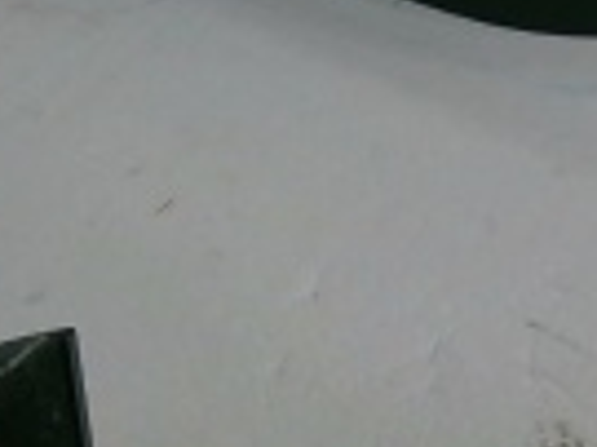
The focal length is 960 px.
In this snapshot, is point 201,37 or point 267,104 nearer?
point 267,104

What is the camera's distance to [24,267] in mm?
208

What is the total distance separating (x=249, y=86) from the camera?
0.241 m

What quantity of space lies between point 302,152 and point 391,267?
0.135 ft

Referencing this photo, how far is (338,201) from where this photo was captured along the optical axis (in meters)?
0.208

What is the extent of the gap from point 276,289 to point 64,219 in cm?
5.3

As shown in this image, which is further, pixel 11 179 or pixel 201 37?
pixel 201 37

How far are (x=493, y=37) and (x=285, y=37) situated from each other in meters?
0.052

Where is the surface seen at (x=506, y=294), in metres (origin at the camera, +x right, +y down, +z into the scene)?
(0.041, 0.014, 0.184)

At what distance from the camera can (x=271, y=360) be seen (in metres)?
0.181

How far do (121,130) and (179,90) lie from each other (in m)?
0.018

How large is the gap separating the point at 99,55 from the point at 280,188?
0.236 ft

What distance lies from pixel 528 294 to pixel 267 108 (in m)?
0.083

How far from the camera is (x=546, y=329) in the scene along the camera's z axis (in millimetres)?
176

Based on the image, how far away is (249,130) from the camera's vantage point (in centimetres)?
22.9

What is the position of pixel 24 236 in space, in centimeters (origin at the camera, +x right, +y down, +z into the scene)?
(-5.7, 0.4, 21.5)

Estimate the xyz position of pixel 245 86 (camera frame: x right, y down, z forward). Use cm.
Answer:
(-1.2, -3.2, 24.1)

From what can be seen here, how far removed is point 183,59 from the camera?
252 millimetres

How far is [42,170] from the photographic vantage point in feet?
0.753

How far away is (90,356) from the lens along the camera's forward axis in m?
0.188
